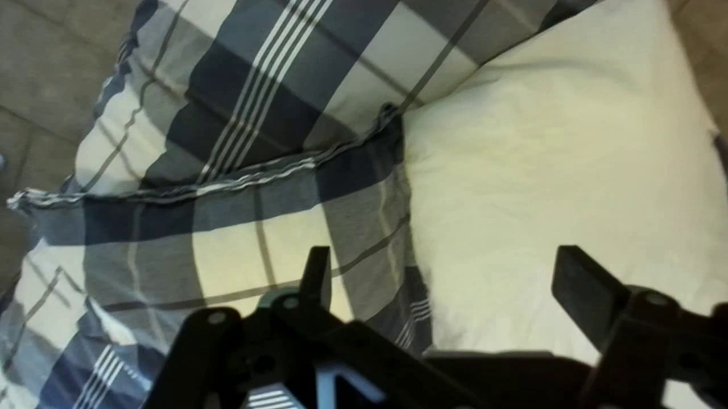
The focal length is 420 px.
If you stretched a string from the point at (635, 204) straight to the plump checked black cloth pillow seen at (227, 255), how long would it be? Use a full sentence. The distance separating the point at (635, 204) and the plump checked black cloth pillow seen at (227, 255) is roughly 0.484 m.
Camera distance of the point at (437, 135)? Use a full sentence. The picture puts the point at (437, 135) at a depth of 0.502 m.
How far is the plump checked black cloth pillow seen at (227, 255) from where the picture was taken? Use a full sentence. The distance from the camera to the plump checked black cloth pillow seen at (227, 255) comes out to 0.460 m.
